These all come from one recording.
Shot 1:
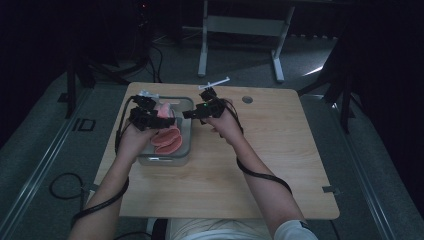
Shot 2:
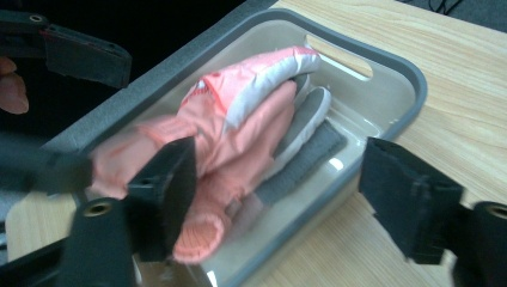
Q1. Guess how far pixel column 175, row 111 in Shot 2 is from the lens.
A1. 28.1 cm

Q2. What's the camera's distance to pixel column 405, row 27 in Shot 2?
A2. 32.8 cm

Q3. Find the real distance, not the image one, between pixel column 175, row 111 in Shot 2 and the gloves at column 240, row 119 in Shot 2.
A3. 11.8 cm

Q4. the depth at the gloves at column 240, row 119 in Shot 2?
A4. 19.1 cm

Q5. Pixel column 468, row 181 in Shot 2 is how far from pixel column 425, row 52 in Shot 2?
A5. 16.1 cm

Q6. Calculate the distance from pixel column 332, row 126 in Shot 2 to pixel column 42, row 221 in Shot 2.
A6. 37.6 cm

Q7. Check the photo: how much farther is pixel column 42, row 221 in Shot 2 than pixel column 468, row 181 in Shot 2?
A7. 10.7 cm

